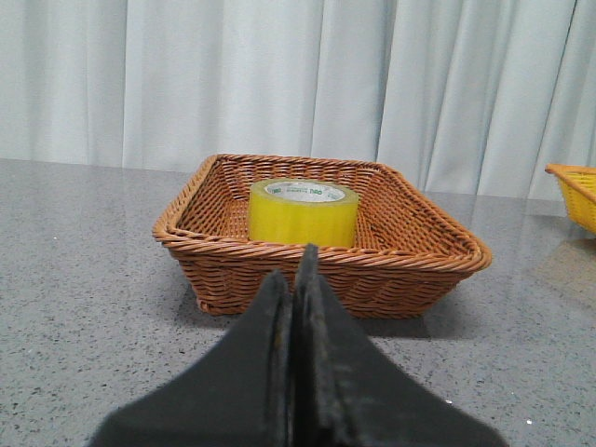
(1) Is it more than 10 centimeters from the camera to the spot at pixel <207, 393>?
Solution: no
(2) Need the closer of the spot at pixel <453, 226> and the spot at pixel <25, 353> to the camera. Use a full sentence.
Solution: Comparing the spot at pixel <453, 226> with the spot at pixel <25, 353>, the nearer to the camera is the spot at pixel <25, 353>.
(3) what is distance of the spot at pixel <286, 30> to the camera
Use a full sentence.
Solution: Relative to the camera, the spot at pixel <286, 30> sits at a depth of 72.7 centimeters.
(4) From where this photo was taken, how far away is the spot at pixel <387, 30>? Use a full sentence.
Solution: Looking through the camera, the spot at pixel <387, 30> is about 74.3 centimeters away.
